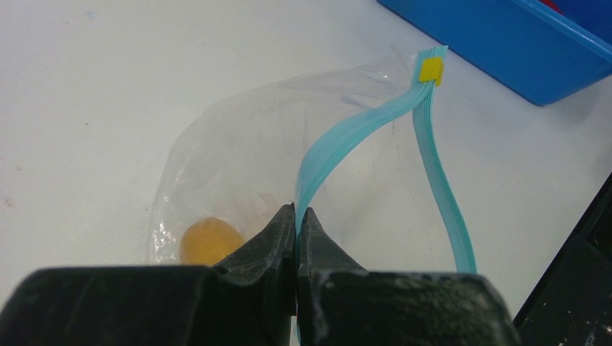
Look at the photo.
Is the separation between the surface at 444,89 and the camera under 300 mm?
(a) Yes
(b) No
b
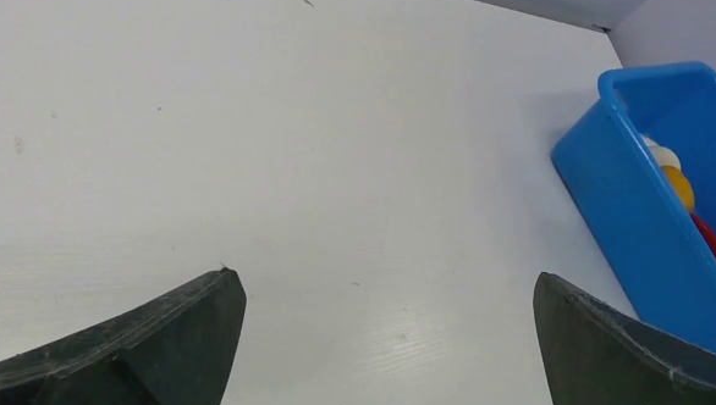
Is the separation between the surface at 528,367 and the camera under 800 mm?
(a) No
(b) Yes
b
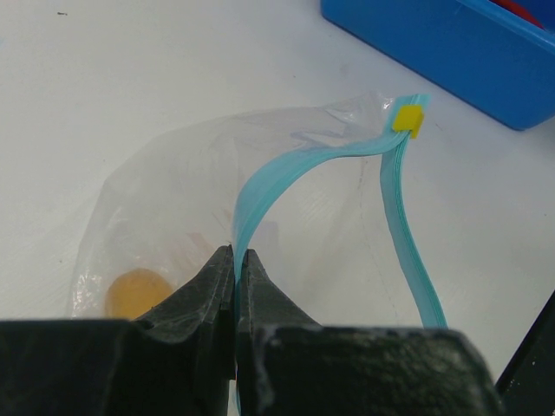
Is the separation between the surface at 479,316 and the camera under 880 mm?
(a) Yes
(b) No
a
